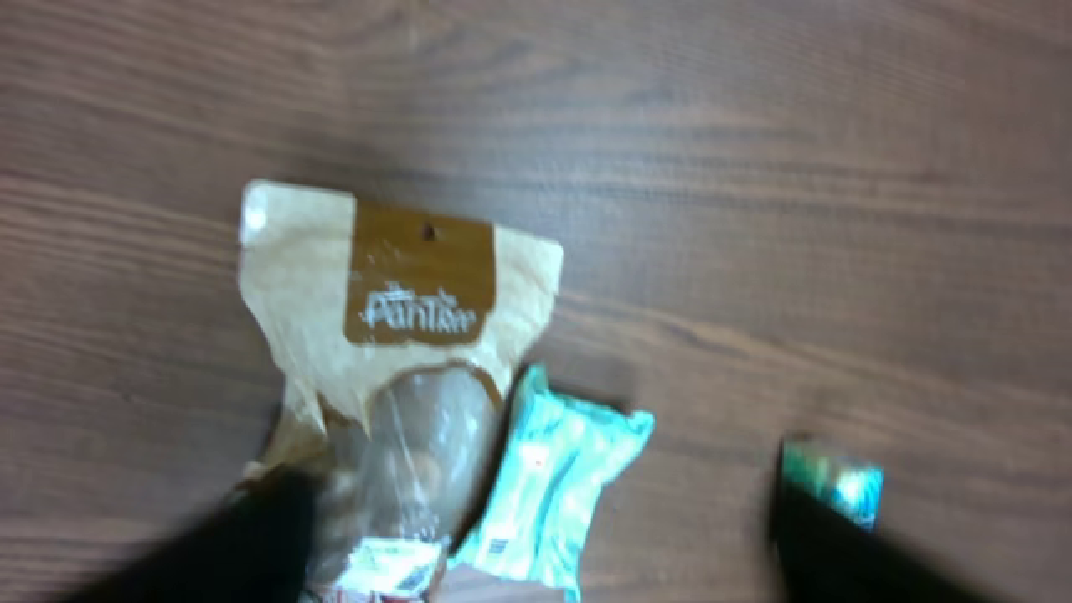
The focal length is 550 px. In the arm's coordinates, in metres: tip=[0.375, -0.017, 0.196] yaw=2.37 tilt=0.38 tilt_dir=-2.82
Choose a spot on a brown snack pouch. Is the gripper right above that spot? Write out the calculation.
Brown snack pouch: at (399, 295)
Spot straight below the gripper: (471, 333)
Offset right in the picture ≈ -0.032 m
Offset up in the picture ≈ 0.020 m
Picture right, in the arm's axes = (cos(yaw), sin(yaw)) = (cos(2.37), sin(2.37)) = (-0.717, 0.697)
Picture up, in the arm's axes = (-sin(yaw), cos(yaw)) = (-0.697, -0.717)
Move = offset right × picture right + offset up × picture up = -0.032 × (-0.717, 0.697) + 0.020 × (-0.697, -0.717) = (0.009, -0.037) m
Goal = tip + move = (0.375, -0.017) + (0.009, -0.037) = (0.384, -0.054) m
Distance to move = √(0.009² + (-0.037)²) = 0.038 m
Lined up (within 0.02 m)? 0.038 ≥ 0.02, so no
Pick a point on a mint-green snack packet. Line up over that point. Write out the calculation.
Mint-green snack packet: at (575, 443)
Spot straight below the gripper: (471, 333)
Offset right in the picture ≈ 0.052 m
Offset up in the picture ≈ -0.057 m
Picture right, in the arm's axes = (cos(yaw), sin(yaw)) = (cos(2.37), sin(2.37)) = (-0.717, 0.697)
Picture up, in the arm's axes = (-sin(yaw), cos(yaw)) = (-0.697, -0.717)
Move = offset right × picture right + offset up × picture up = 0.052 × (-0.717, 0.697) + (-0.057) × (-0.697, -0.717) = (0.002, 0.077) m
Goal = tip + move = (0.375, -0.017) + (0.002, 0.077) = (0.377, 0.060) m
Distance to move = √(0.002² + 0.077²) = 0.077 m
Already lined up (within 0.02 m)? 0.077 ≥ 0.02, so no
